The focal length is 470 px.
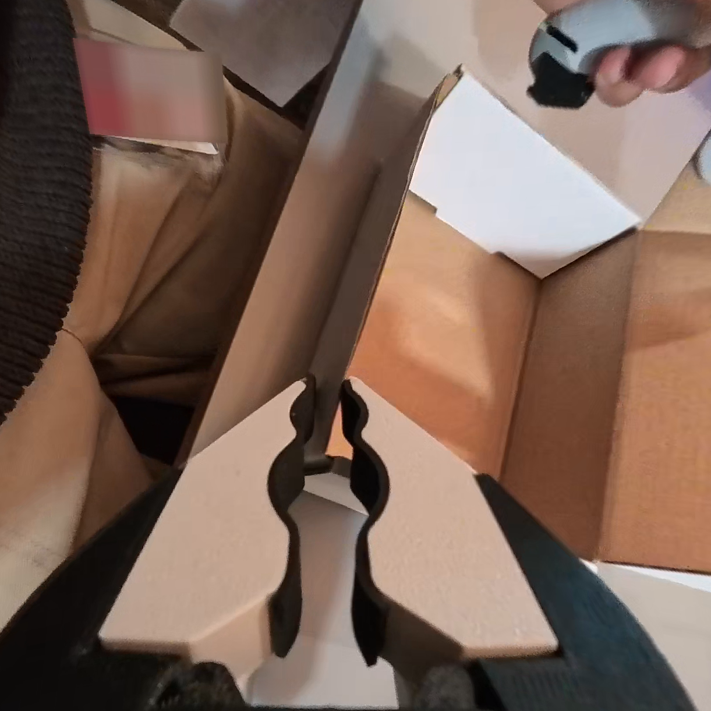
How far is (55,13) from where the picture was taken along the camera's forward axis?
0.220m

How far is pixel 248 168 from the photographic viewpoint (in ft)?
0.993

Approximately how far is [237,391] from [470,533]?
112 mm

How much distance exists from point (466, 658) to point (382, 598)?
1.4 centimetres

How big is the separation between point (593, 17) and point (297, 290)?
153 mm

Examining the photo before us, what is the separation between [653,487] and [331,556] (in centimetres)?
11.3

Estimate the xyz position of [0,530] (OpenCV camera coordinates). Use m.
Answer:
(-0.150, 0.075, 0.181)

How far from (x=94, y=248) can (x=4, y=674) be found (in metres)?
0.232

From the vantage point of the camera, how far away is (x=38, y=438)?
19.9 cm

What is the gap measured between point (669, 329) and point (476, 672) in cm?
16.9

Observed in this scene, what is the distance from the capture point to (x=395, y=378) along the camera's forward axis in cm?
20.2

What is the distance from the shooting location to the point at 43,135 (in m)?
0.203

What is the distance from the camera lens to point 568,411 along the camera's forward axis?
195 millimetres

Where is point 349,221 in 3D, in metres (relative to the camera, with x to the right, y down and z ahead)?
(-0.003, -0.055, 0.215)

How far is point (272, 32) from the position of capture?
806mm

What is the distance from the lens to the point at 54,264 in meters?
0.198

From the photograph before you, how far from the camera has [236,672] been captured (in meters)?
0.063

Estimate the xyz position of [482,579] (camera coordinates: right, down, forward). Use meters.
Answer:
(0.020, 0.035, 0.069)
